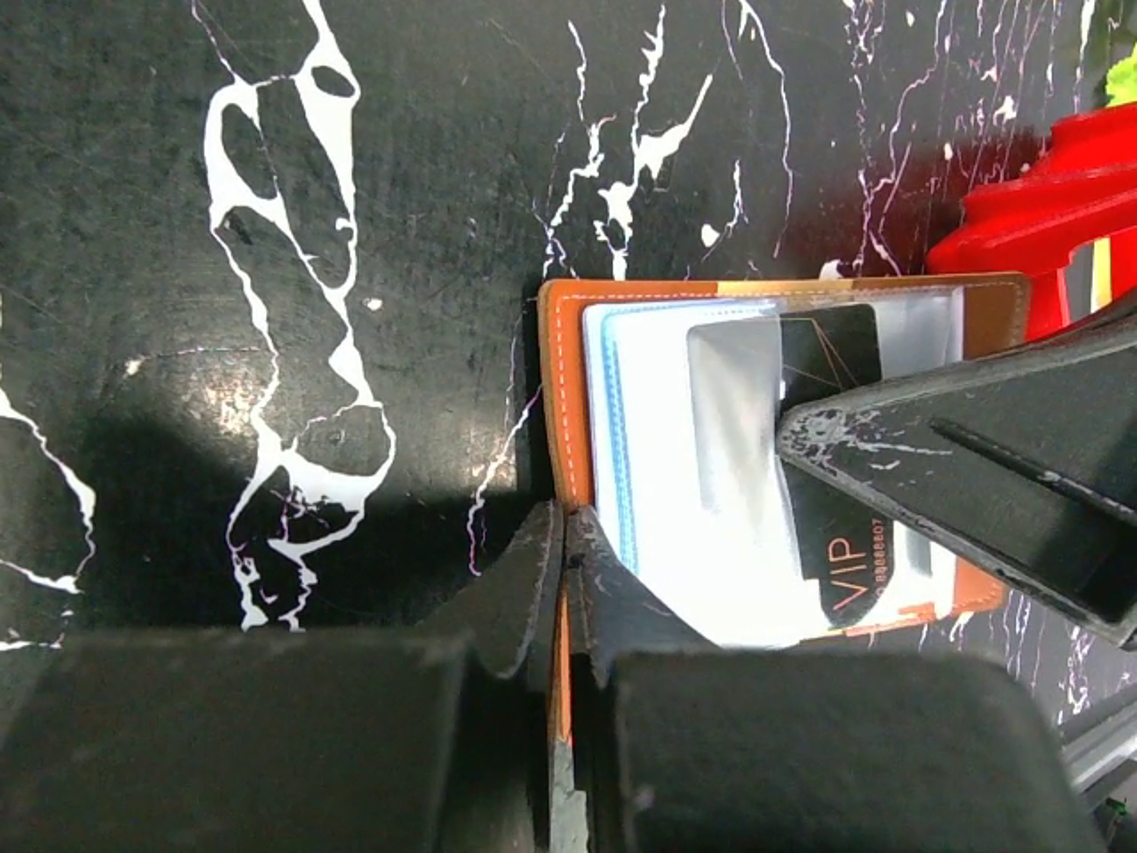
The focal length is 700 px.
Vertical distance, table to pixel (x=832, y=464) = 0.029 meters.
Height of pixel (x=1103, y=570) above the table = 0.080 meters.
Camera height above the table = 0.122 meters.
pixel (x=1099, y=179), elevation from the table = 0.049 meters.
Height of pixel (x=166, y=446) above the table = 0.000 meters.
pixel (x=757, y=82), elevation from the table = 0.000 meters.
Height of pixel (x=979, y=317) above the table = 0.039 meters.
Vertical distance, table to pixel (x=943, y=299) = 0.034 meters.
